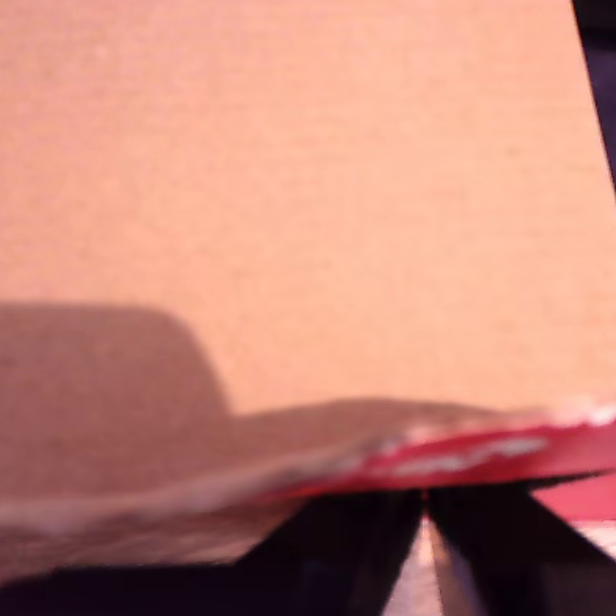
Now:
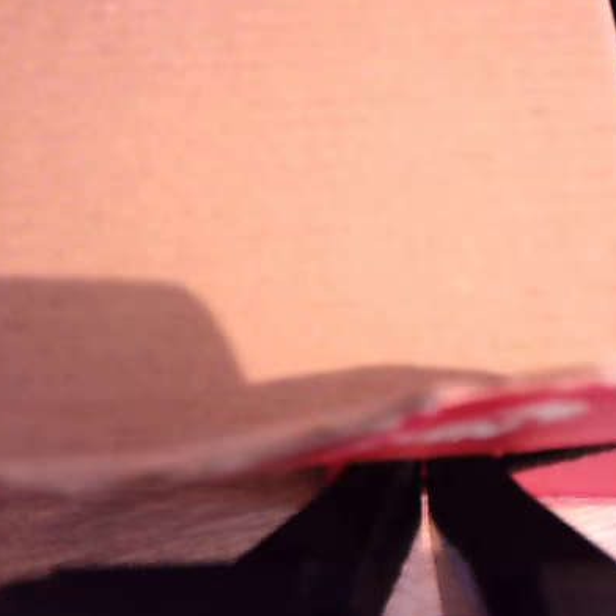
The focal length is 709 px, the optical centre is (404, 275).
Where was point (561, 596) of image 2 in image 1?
on the gripper
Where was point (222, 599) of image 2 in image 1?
on the gripper
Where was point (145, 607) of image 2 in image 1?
on the gripper
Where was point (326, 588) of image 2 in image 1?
on the gripper
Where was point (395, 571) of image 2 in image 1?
on the gripper
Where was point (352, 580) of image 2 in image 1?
on the gripper
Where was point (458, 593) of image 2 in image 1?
on the gripper
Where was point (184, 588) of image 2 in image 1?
on the gripper
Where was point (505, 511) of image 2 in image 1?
on the gripper
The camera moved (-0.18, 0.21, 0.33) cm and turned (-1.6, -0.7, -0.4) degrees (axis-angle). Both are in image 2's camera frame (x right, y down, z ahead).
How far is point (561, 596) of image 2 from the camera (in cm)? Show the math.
Match in image 1: it moves with the camera, so can't triangulate
Estimated depth ≈ 5.4 cm
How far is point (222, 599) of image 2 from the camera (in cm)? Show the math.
Match in image 1: it moves with the camera, so can't triangulate
Estimated depth ≈ 5.5 cm
